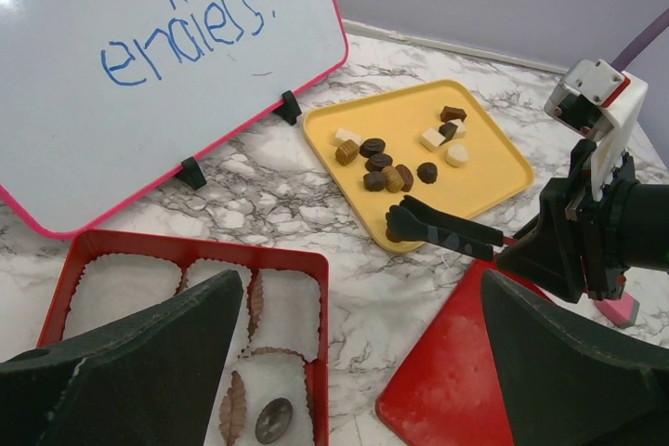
[request] Which is closer to your fingertips, the dark chocolate at (379,160) or the red box at (95,243)? Tell me briefly.
[reply] The red box.
